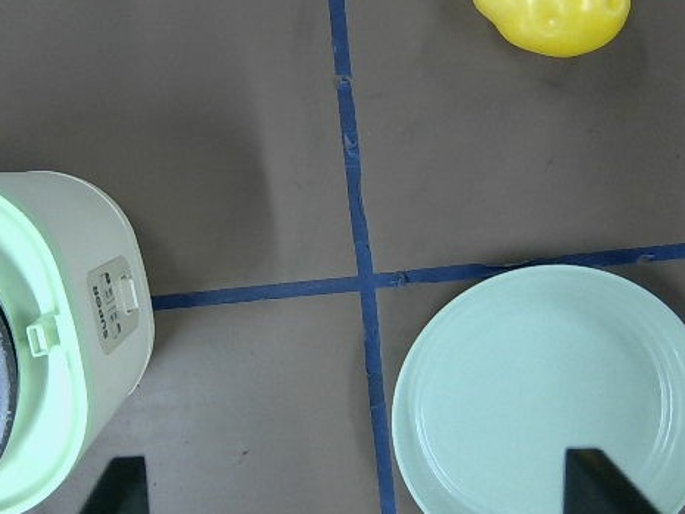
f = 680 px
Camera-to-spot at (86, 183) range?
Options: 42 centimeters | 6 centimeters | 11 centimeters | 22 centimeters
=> 42 centimeters
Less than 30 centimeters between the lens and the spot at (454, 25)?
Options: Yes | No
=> No
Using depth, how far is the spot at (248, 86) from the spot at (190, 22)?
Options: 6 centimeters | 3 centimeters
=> 6 centimeters
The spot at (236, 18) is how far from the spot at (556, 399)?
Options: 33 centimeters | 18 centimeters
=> 33 centimeters
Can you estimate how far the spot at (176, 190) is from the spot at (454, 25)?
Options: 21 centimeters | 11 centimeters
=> 21 centimeters
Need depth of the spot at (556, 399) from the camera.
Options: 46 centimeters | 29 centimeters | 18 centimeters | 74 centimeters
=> 46 centimeters
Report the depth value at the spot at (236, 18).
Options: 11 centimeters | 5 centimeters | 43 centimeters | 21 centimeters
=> 43 centimeters
